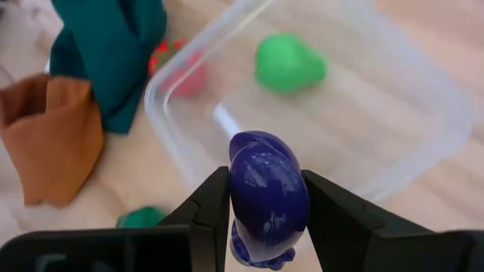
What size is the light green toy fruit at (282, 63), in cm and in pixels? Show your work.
True size ≈ 6.1 cm
Edge pixels: (255, 63), (325, 63)
Size in pixels = 325 - 255 = 70 px
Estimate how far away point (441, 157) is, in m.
0.19
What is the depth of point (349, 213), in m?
0.07
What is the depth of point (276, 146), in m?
0.09
